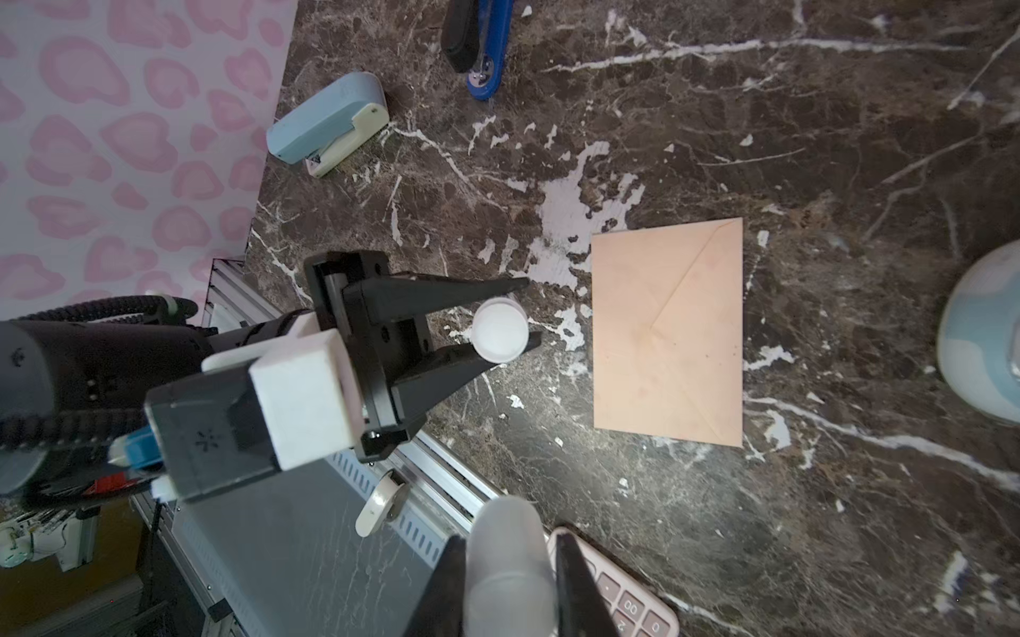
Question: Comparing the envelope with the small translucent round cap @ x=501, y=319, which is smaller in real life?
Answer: The small translucent round cap.

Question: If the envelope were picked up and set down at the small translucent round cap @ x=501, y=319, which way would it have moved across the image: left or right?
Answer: Left.

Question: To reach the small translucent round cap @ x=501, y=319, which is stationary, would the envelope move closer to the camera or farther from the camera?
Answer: Closer.

